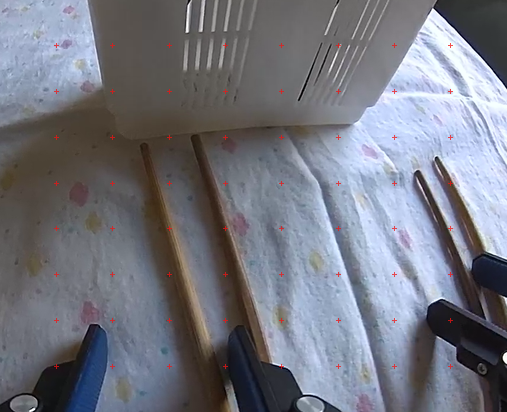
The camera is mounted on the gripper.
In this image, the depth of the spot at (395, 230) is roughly 0.168 metres.
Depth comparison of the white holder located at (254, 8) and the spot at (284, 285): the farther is the spot at (284, 285).
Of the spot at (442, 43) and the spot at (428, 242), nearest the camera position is the spot at (428, 242).
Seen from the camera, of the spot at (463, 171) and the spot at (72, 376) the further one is the spot at (463, 171).
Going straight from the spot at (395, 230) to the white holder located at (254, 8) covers 0.116 metres.
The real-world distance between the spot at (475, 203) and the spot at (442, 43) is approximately 0.193 metres.
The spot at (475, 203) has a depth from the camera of 0.196 metres.
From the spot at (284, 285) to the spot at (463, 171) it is 0.152 metres.
